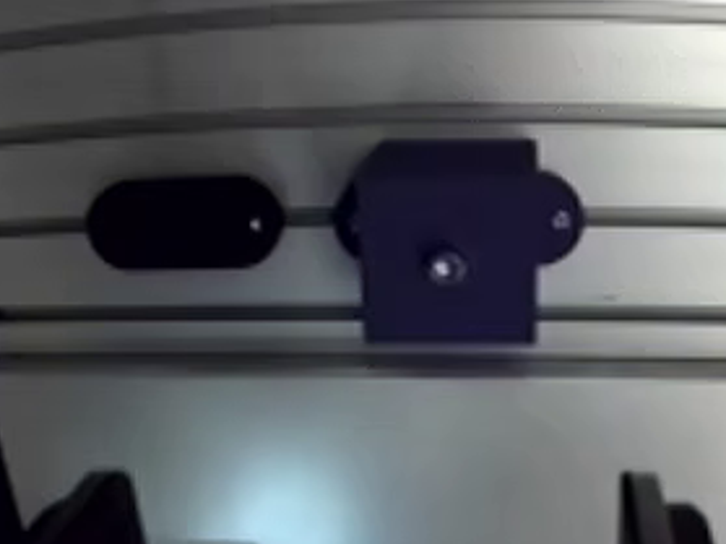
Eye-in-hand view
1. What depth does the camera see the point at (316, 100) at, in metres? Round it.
0.47
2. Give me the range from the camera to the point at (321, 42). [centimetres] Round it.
46
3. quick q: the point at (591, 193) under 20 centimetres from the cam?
no
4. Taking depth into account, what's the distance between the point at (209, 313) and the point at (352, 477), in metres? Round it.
0.12
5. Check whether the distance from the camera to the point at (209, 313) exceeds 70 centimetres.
no
